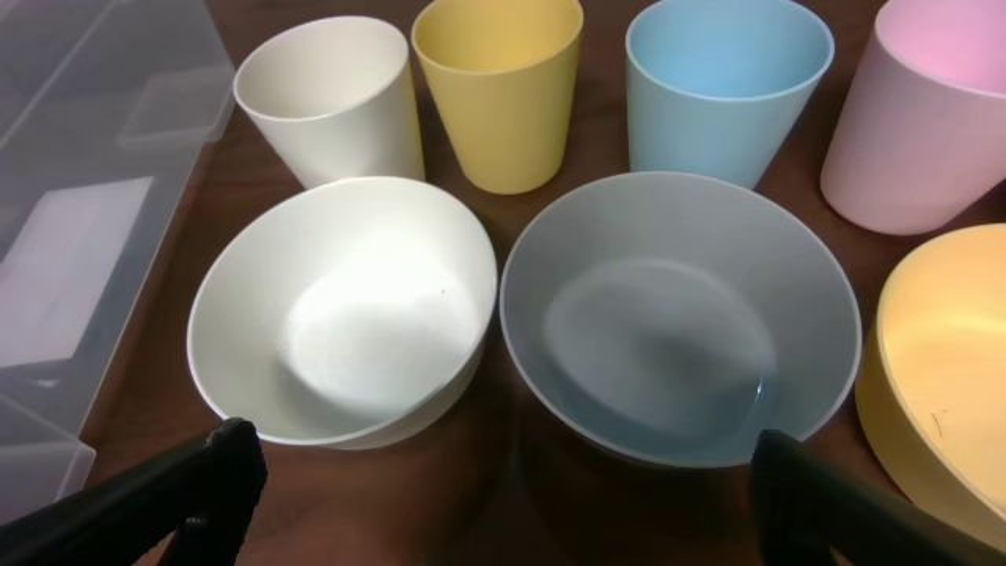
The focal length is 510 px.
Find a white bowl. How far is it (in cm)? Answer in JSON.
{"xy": [348, 296], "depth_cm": 25.1}
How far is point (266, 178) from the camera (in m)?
0.312
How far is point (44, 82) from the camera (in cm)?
22.8
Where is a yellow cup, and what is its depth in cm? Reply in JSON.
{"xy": [497, 46], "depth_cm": 26.4}
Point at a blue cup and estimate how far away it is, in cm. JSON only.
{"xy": [731, 57], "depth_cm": 23.2}
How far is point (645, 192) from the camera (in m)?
0.219
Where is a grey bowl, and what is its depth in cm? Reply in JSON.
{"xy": [679, 313], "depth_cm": 22.4}
